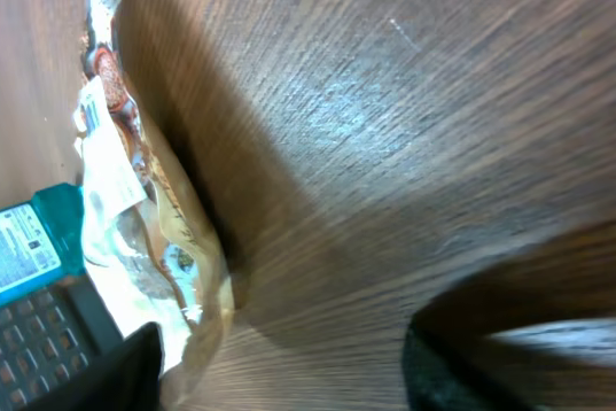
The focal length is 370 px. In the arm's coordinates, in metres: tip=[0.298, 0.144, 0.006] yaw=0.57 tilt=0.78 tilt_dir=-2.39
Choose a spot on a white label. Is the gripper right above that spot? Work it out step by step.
White label: at (1, 249)
Going straight down, the gripper lands at: (341, 291)
Error right in the image ≈ -0.246 m
Error up in the image ≈ -0.089 m (measured parallel to the ground, though from here the point appears above the landing spot)
Image right, in the arm's axes = (cos(yaw), sin(yaw)) = (cos(0.57), sin(0.57)) = (0.842, 0.540)
Image up, in the arm's axes = (-sin(yaw), cos(yaw)) = (-0.540, 0.842)
Move = error right * image right + error up * image up = -0.246 * (0.842, 0.540) + (-0.089) * (-0.540, 0.842) = (-0.159, -0.208) m
New position = tip + move = (0.298, 0.144) + (-0.159, -0.208) = (0.139, -0.064) m
Distance to move = sqrt((-0.159)^2 + (-0.208)^2) = 0.262 m
Lined up (within 0.02 m)? 0.262 >= 0.02, so no
